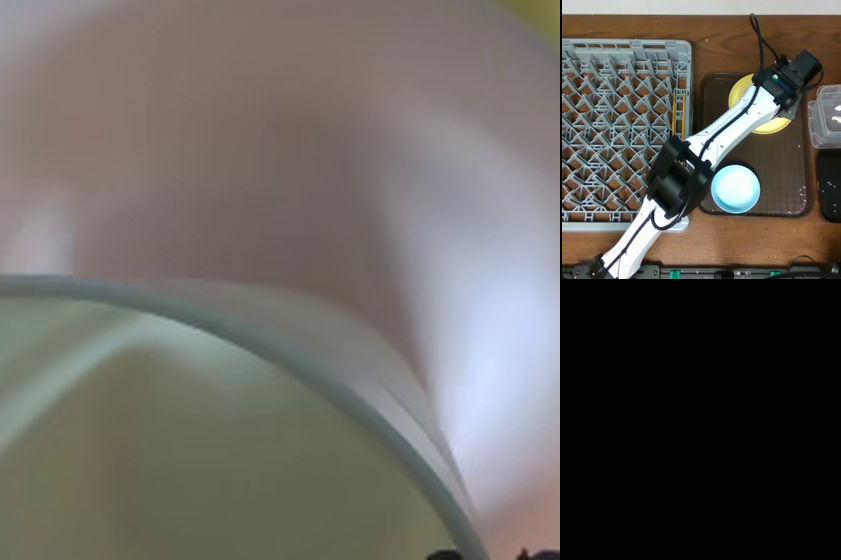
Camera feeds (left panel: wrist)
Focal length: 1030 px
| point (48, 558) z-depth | 14.4 cm |
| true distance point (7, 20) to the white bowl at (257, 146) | 3.7 cm |
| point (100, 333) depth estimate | 14.7 cm |
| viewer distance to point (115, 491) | 15.1 cm |
